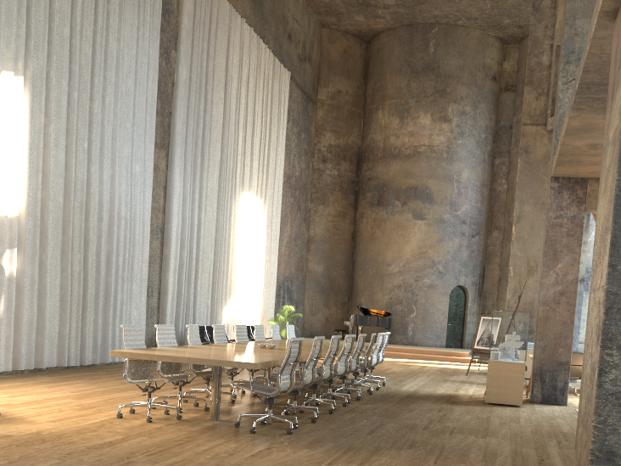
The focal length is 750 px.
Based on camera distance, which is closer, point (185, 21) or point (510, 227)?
point (185, 21)

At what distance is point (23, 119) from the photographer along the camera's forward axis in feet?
39.1

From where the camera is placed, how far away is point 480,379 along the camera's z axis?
16.9 metres

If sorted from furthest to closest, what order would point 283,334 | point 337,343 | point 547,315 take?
point 283,334 > point 547,315 > point 337,343

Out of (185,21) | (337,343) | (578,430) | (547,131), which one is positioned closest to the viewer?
(578,430)

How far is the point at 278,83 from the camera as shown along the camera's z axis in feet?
77.5

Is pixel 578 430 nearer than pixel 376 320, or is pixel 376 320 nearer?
pixel 578 430

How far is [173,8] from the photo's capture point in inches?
673

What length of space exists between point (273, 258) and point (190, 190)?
648cm

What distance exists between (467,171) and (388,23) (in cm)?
584

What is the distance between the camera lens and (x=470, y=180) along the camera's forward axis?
2720cm

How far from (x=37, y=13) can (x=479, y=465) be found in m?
9.65

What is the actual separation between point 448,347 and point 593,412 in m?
22.0

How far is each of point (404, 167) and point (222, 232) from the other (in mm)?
9781

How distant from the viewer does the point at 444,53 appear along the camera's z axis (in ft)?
89.7

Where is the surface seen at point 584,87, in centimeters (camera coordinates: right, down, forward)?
(289, -151, 810)

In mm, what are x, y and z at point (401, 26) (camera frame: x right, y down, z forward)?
(3258, -7153, 27995)

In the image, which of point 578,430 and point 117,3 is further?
point 117,3

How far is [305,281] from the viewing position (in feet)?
91.4

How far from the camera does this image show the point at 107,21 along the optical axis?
14214mm

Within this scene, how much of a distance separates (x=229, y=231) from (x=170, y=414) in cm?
1160

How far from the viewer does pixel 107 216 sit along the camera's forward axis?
1417 cm

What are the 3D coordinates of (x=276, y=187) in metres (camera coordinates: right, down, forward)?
(-1.02, -1.36, 23.66)
